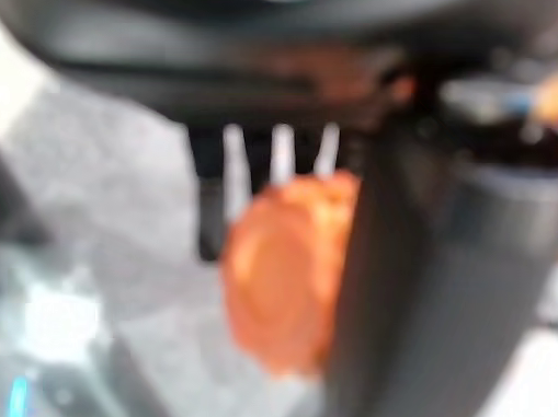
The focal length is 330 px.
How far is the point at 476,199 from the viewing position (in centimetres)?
4.4

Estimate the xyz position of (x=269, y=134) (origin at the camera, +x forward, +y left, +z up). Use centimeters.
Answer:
(13.2, 0.4, 2.9)

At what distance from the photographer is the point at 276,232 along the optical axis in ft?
0.418

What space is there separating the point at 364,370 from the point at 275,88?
0.184 feet

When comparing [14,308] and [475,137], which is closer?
[475,137]

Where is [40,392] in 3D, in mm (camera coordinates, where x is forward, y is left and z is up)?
(115, 84, -65)

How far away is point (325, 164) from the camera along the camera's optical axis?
0.493ft

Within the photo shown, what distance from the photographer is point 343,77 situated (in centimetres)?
5.3

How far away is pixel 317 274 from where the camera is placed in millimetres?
101

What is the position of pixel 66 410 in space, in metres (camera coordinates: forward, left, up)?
(0.116, 0.076, -0.073)

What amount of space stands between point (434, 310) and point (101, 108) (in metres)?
0.479

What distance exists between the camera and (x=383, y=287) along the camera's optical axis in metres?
0.056

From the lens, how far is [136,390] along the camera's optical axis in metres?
0.131

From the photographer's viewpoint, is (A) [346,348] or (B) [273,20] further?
(A) [346,348]

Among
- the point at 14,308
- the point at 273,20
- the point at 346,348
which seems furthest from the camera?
the point at 14,308

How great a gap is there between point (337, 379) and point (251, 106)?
0.203 feet

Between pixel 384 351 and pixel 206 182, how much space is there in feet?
0.327

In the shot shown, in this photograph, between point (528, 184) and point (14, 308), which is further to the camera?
point (14, 308)

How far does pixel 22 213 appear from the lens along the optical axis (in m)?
0.129

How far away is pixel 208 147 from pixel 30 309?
0.088 m

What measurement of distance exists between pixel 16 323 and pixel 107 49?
0.387 ft

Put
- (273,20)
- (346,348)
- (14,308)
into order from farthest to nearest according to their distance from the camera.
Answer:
(14,308) > (346,348) > (273,20)

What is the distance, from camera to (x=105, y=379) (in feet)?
0.411
